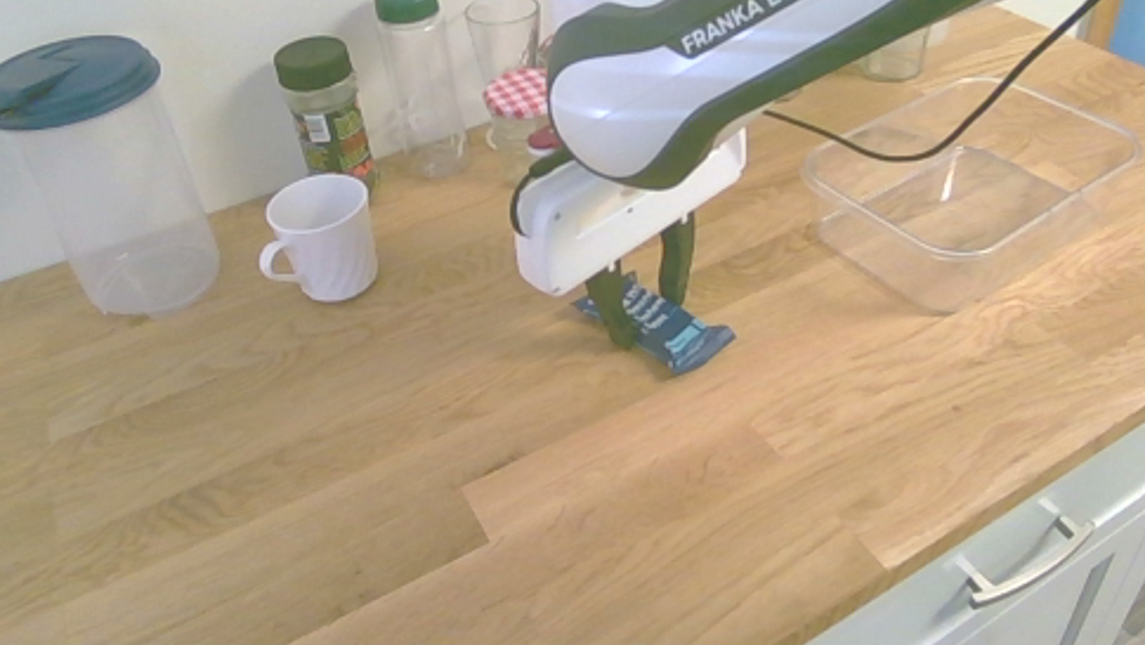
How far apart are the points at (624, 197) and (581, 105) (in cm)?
18.8
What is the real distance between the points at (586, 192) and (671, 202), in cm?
8.7
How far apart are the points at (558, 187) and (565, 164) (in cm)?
1.6
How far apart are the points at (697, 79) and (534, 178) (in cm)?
19.3
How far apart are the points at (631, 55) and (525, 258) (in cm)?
22.5
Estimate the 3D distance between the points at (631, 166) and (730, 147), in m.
0.246
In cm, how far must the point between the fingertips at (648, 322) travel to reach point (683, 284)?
4.2
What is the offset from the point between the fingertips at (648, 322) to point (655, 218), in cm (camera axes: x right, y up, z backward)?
0.1, 8.2, 7.5
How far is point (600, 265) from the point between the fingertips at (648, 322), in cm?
11.2
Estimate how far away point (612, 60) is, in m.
0.440
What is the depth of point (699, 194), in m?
0.689
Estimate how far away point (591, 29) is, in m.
0.449
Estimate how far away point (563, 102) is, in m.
0.466
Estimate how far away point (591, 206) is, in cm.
62.0
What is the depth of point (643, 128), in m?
0.444
